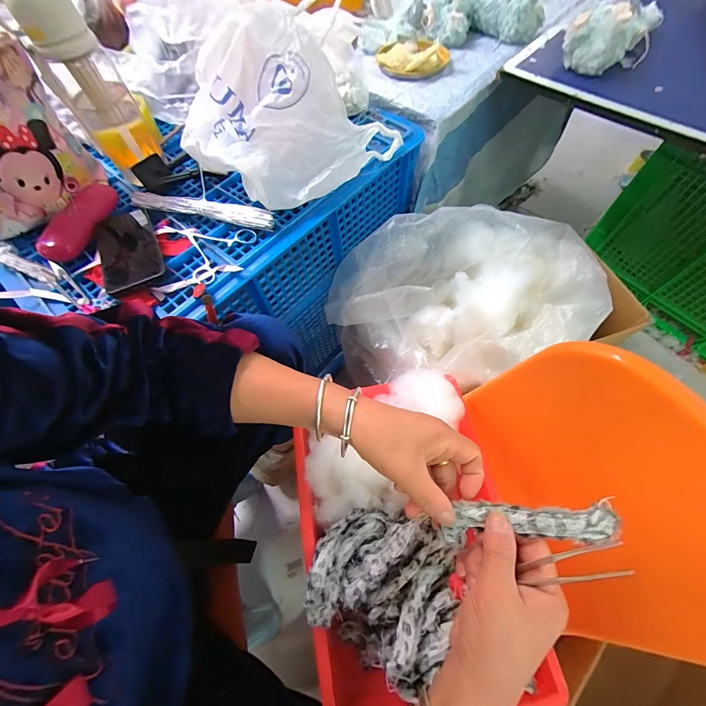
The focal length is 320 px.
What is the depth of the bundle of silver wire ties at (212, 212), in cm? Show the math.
Edges: (131, 195), (274, 222)
True size across the line of sight ≈ 23.0 cm
Size in pixels = √((274 − 131)² + (222 − 195)²) = 146 px
Depth = focal length × true size ÷ size in pixels = 320 × 23.0 ÷ 146 = 50.4 cm
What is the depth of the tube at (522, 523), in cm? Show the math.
Edges: (439, 530), (619, 526)
True size across the line of sight ≈ 14.7 cm
Size in pixels = √((619 − 439)² + (530 − 526)²) = 180 px
Depth = focal length × true size ÷ size in pixels = 320 × 14.7 ÷ 180 = 26.1 cm
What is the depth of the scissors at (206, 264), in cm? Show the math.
Edges: (156, 232), (256, 238)
True size across the line of sight ≈ 15.3 cm
Size in pixels = √((256 − 156)² + (238 − 232)²) = 100 px
Depth = focal length × true size ÷ size in pixels = 320 × 15.3 ÷ 100 = 49.0 cm
